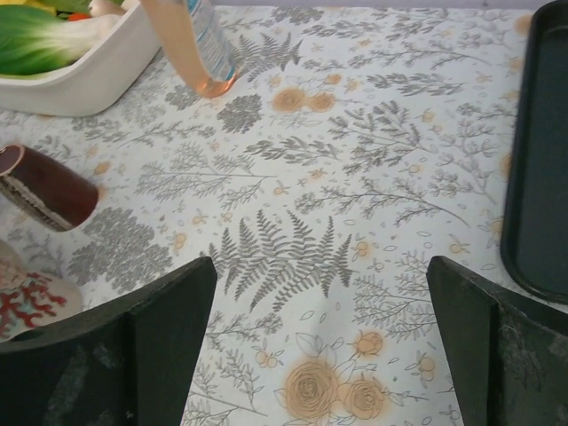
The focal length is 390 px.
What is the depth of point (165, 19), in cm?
38.8
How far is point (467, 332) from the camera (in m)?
0.110
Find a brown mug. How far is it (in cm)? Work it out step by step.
Position in the image: (51, 193)
Opposite edges: (24, 209), (55, 160)
Span in pixels = √((55 − 24)² + (209 − 160)²) = 58 px
Real span ≈ 5.8 cm
Depth = focal length × real span ÷ span in pixels = 390 × 5.8 ÷ 58 = 39.0 cm
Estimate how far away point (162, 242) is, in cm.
38.5
